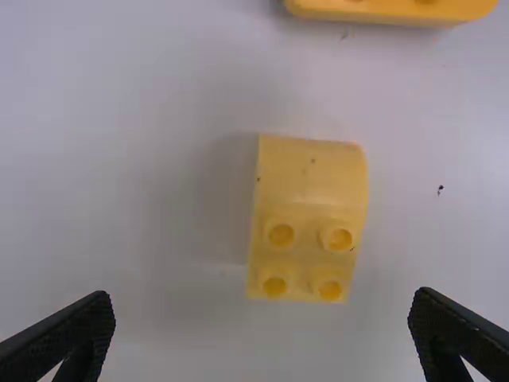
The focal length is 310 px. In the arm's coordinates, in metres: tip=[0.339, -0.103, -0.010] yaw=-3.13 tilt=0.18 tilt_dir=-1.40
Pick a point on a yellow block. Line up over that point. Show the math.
Yellow block: at (306, 219)
Going straight down, the gripper lands at: (262, 306)
Gap right in the picture ≈ 0.012 m
Gap up in the picture ≈ 0.030 m
Picture right, in the arm's axes = (cos(yaw), sin(yaw)) = (cos(-3.13), sin(-3.13)) = (-1.000, -0.012)
Picture up, in the arm's axes = (-sin(yaw), cos(yaw)) = (0.012, -1.000)
Move = gap right × picture right + gap up × picture up = 0.012 × (-1.000, -0.012) + 0.030 × (0.012, -1.000) = (-0.012, -0.030) m
Goal = tip + move = (0.339, -0.103) + (-0.012, -0.030) = (0.327, -0.133) m
Length of the move = √((-0.012)² + (-0.030)²) = 0.032 m
Lined up before the move (within 0.02 m)? 0.032 ≥ 0.02, so no
